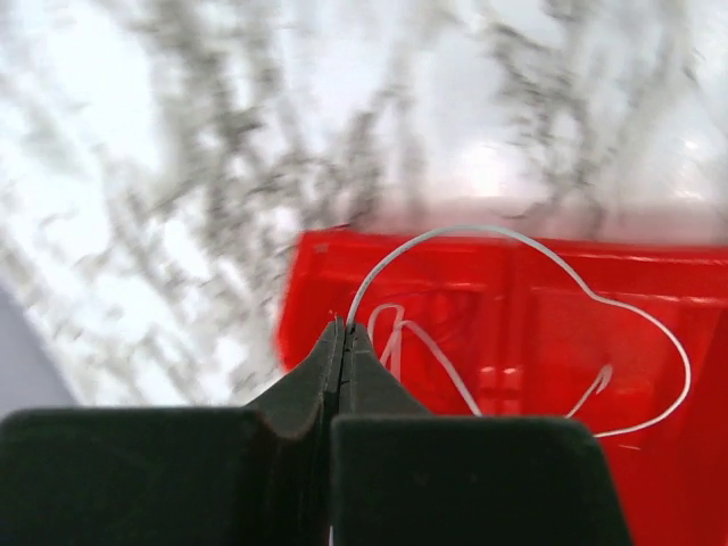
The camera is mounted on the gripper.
In this picture, how far from the camera is pixel (410, 188)? -> 26 cm or so.
Judging by depth only, is pixel (612, 221) nearer to the viewer than pixel (231, 357)? -> yes
Which is at a greater distance from the camera, pixel (607, 140) or pixel (264, 281)? -> Pixel (264, 281) is the more distant one.
Which is at less depth: pixel (369, 141) or pixel (36, 404)? -> Pixel (369, 141) is the nearer one.
What's the 3D distance pixel (410, 188) to pixel (264, 281)? -> Roughly 14 cm in a straight line.
